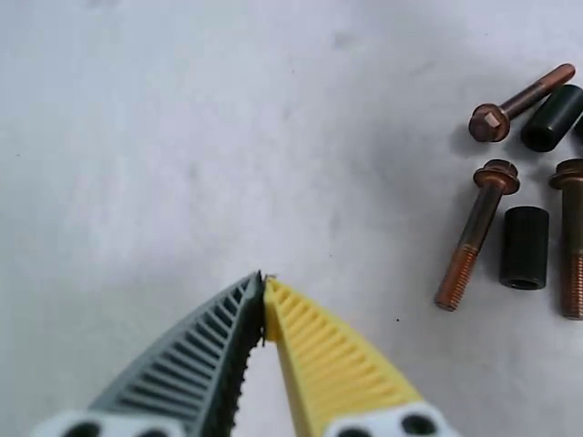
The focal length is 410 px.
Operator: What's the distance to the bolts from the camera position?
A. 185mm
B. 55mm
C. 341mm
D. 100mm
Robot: A. 185mm
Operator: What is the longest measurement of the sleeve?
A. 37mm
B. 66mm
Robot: A. 37mm
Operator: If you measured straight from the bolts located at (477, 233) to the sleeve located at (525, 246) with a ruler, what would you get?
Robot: 19mm
